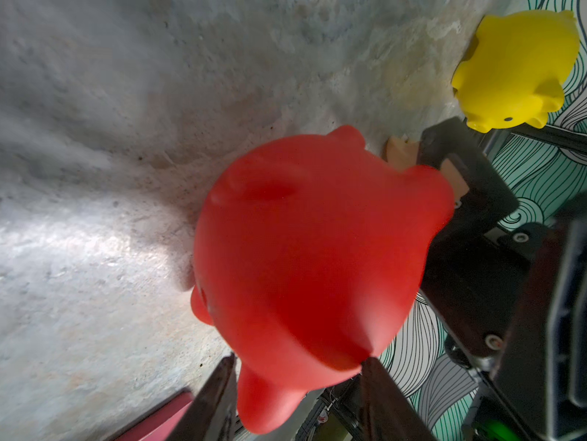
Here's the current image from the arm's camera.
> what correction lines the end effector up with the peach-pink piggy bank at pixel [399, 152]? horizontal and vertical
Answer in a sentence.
In the wrist camera view, aligning the jaws with the peach-pink piggy bank at pixel [399, 152] takes a move of 0.106m right and 0.036m up.
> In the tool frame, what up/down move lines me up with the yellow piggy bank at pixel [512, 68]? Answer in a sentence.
For the arm to point straight at the yellow piggy bank at pixel [512, 68], its up/down shift in the tool frame is 0.109m up.
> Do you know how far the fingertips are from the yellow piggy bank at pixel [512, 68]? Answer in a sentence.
The yellow piggy bank at pixel [512, 68] lies roughly 0.354m from the fingertips.
